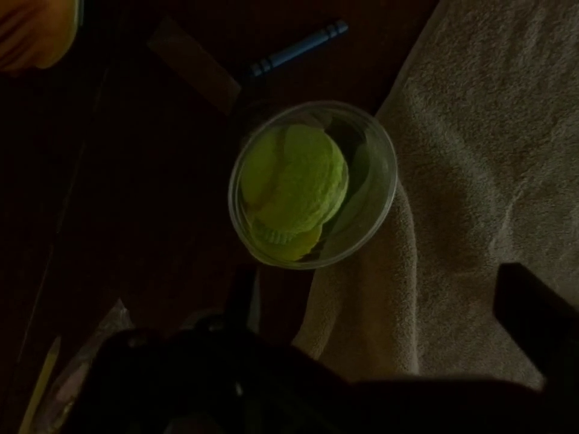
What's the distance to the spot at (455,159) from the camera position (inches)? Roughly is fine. 15 inches
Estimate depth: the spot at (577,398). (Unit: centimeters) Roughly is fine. 8 centimeters
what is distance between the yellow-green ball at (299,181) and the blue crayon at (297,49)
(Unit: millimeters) 119 millimeters
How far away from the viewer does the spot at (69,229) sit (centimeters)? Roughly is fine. 31 centimeters
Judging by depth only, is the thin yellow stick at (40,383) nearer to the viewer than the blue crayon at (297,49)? nope
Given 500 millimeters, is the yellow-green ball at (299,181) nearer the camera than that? yep
